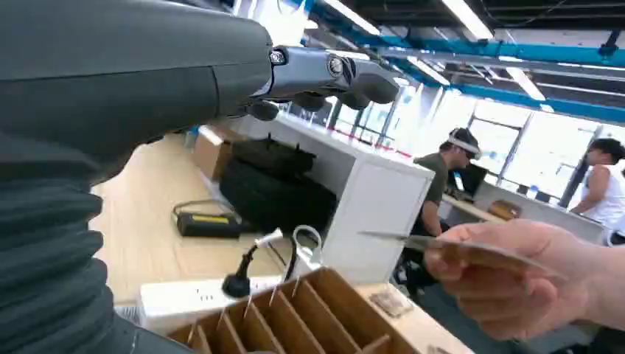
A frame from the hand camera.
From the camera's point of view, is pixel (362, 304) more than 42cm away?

no

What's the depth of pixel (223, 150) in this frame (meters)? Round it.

Pixel (223, 150) has a depth from the camera of 0.86m.

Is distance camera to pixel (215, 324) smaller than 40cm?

yes

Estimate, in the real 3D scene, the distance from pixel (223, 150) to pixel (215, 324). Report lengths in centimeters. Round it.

Pixel (223, 150) and pixel (215, 324) sit about 65cm from each other.

